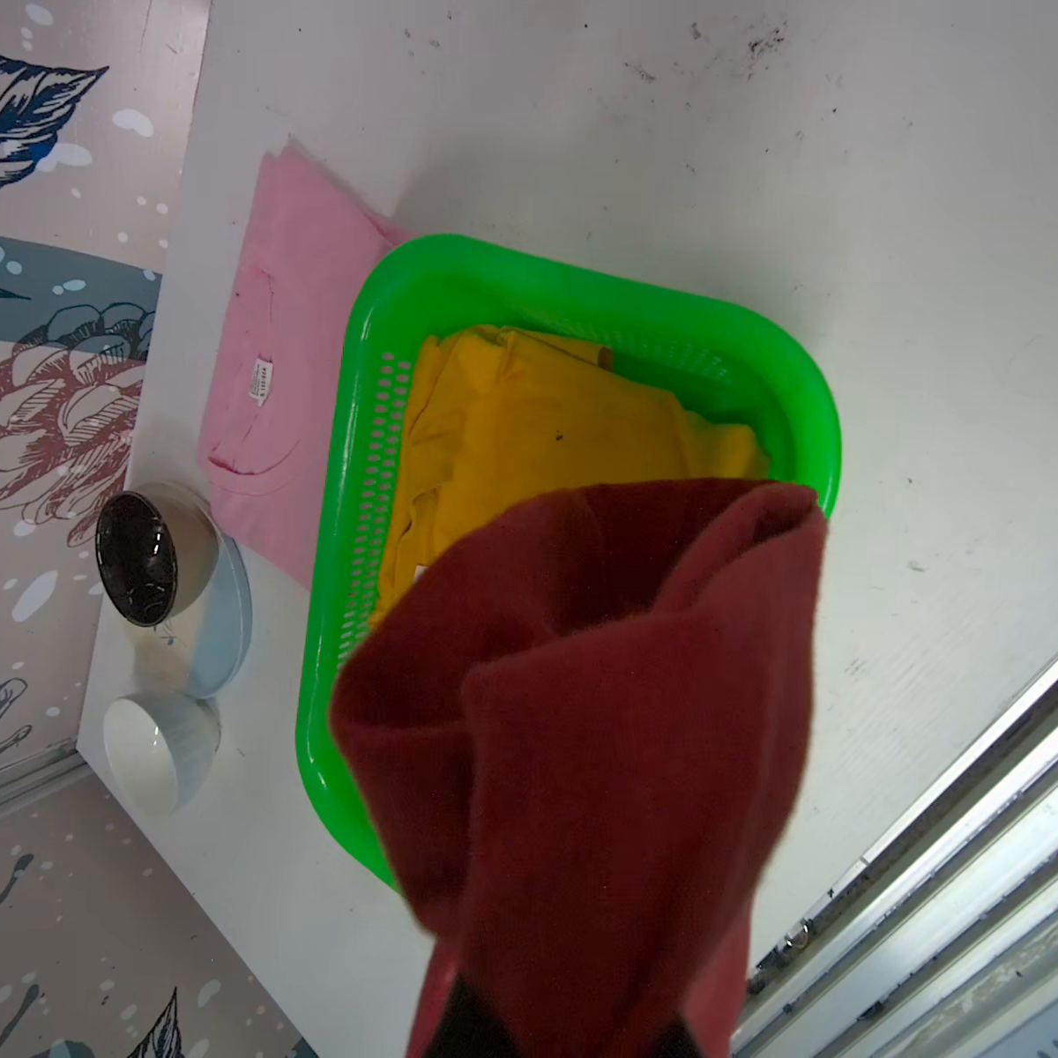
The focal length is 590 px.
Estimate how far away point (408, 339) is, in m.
0.364
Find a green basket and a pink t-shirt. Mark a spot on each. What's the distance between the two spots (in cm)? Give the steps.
Green basket: pixel (694, 346), depth ≈ 26.6 cm
Pink t-shirt: pixel (318, 240), depth ≈ 45.6 cm
Gap in the image plane ≈ 27.7 cm
Depth gap = 45.6 - 26.6 = 19.0 cm
Distance = √(gap in the image plane² + depth gap²) = √(27.7² + 19.0²) = 33.6 cm
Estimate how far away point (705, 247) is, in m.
0.334
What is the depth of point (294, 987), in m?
0.647
